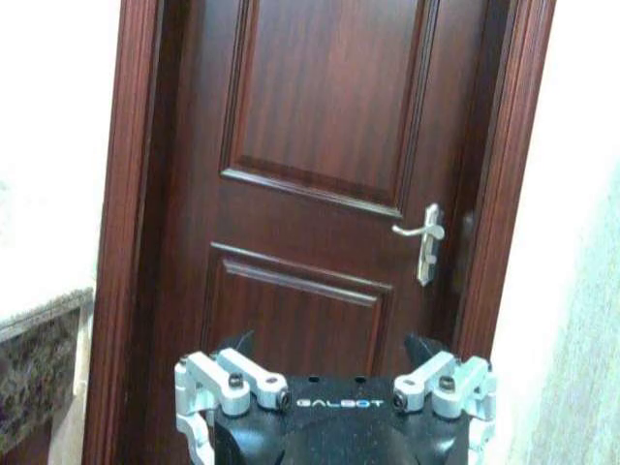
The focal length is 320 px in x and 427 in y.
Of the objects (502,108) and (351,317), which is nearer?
(502,108)

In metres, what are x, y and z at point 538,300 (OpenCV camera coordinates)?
(0.463, 0.102, 0.661)

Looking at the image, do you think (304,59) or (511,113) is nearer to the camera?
(511,113)

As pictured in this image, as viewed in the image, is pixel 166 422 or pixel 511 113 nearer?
pixel 511 113

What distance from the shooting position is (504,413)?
2.232 feet

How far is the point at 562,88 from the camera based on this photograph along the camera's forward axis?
63.3 cm

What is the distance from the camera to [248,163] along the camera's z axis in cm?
73.6

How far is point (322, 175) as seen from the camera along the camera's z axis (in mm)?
740

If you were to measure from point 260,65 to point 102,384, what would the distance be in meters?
0.621

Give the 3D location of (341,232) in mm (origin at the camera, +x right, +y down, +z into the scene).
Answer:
(61, -6, 748)

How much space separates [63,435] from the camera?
26.87 inches

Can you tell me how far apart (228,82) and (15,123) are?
43.4cm

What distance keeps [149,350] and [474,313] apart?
2.388 ft

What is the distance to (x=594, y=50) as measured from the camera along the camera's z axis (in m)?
0.628

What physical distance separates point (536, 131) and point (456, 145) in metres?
0.151

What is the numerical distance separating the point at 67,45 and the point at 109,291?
387mm

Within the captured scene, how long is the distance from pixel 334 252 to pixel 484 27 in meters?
0.503

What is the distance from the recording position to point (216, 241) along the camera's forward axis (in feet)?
2.450

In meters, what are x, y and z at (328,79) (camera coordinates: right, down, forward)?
(0.030, -0.266, 0.726)

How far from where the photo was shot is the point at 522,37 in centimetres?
61.7

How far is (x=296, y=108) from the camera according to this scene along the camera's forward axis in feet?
2.394
